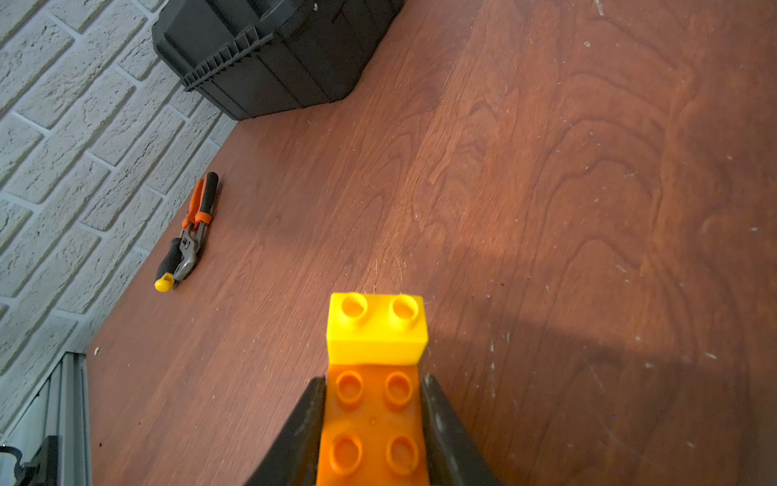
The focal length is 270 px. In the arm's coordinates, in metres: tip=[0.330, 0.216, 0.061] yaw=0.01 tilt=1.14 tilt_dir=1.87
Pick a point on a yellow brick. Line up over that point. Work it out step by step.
Yellow brick: pixel (376, 328)
Going straight down, the gripper lands at: (376, 394)
Gap right in the picture ≈ 0.011 m
Gap up in the picture ≈ 0.015 m
Picture right, in the arm's axes = (cos(yaw), sin(yaw)) = (cos(0.01), sin(0.01)) = (1.000, 0.010)
Picture up, in the arm's axes = (-sin(yaw), cos(yaw)) = (-0.010, 1.000)
Move = gap right · picture right + gap up · picture up = 0.011 · (1.000, 0.010) + 0.015 · (-0.010, 1.000) = (0.011, 0.015) m
Goal = tip + move = (0.330, 0.216) + (0.011, 0.015) = (0.341, 0.231) m
Length of the move = √(0.011² + 0.015²) = 0.019 m
Lined up to begin with (within 0.02 m)? 0.019 < 0.02, so yes
